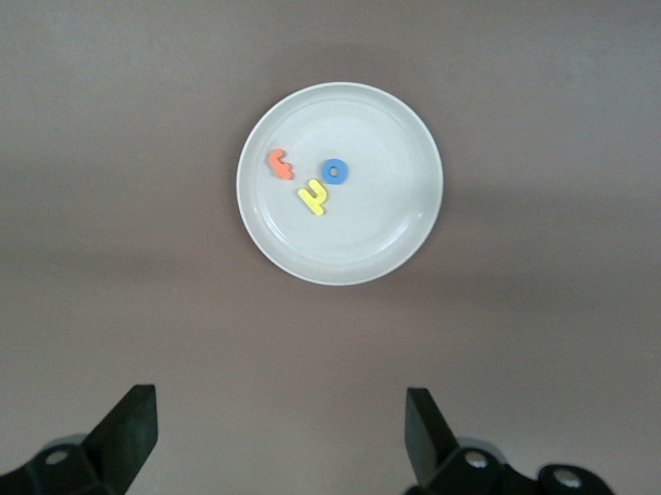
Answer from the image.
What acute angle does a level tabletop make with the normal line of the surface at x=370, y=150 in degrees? 88
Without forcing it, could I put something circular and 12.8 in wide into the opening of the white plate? no
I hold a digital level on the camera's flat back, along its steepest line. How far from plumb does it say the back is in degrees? 72
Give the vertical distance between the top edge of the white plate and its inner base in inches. 0.8
